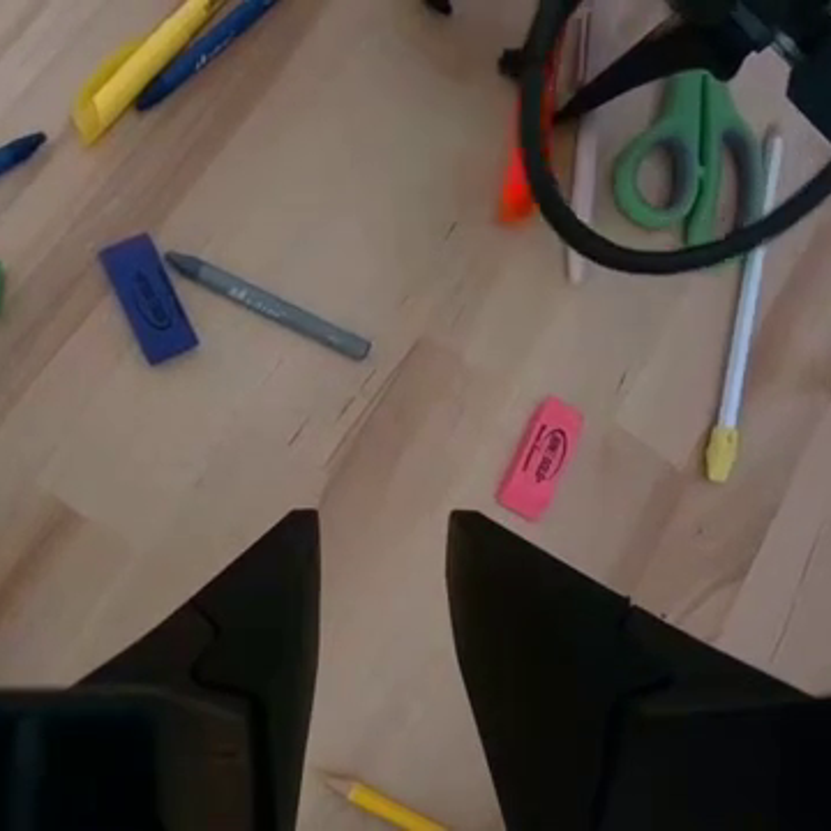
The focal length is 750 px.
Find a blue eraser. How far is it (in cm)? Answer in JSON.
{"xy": [130, 257], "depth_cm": 28.6}
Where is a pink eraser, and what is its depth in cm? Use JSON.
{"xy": [545, 448], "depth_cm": 31.6}
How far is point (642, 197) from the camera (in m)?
0.34
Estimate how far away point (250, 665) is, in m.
0.06
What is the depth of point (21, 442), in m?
0.28
